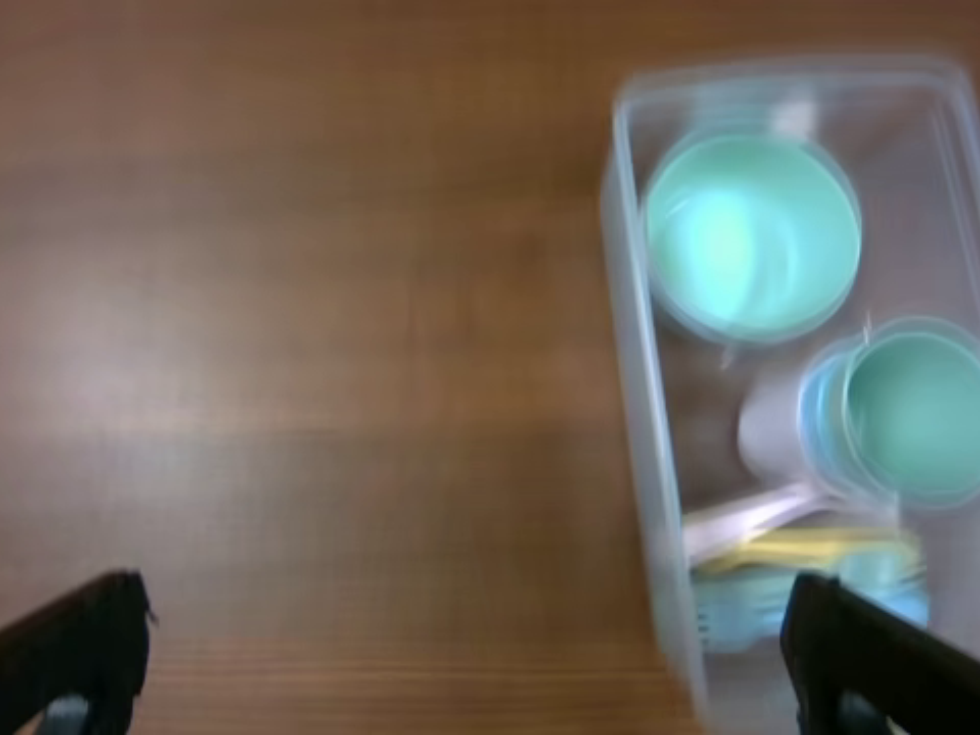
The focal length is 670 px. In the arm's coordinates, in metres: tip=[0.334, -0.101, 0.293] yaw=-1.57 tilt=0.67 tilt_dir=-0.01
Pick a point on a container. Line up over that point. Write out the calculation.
Container: at (834, 115)
Where the gripper would land: (462, 533)
Gap right in the image: about 0.214 m
Gap up in the image: about 0.242 m
Image right, in the arm's axes = (cos(yaw), sin(yaw)) = (cos(-1.57), sin(-1.57)) = (0.001, -1.000)
Image up, in the arm's axes = (-sin(yaw), cos(yaw)) = (1.000, 0.001)
Move = gap right * image right + gap up * image up = 0.214 * (0.001, -1.000) + 0.242 * (1.000, 0.001) = (0.242, -0.214) m
Target = tip + move = (0.334, -0.101) + (0.242, -0.214) = (0.576, -0.315) m
Distance to move = sqrt(0.242^2 + (-0.214)^2) = 0.323 m
Lined up before the move (within 0.02 m)? 0.323 >= 0.02, so no
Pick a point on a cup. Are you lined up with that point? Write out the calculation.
Cup: at (748, 207)
Where the gripper would land: (462, 533)
Gap right in the image: about 0.175 m
Gap up in the image: about 0.199 m
Image right, in the arm's axes = (cos(yaw), sin(yaw)) = (cos(-1.57), sin(-1.57)) = (0.001, -1.000)
Image up, in the arm's axes = (-sin(yaw), cos(yaw)) = (1.000, 0.001)
Move = gap right * image right + gap up * image up = 0.175 * (0.001, -1.000) + 0.199 * (1.000, 0.001) = (0.199, -0.175) m
Target = tip + move = (0.334, -0.101) + (0.199, -0.175) = (0.533, -0.276) m
Distance to move = sqrt(0.199^2 + (-0.175)^2) = 0.265 m
Lined up (within 0.02 m)? 0.265 >= 0.02, so no
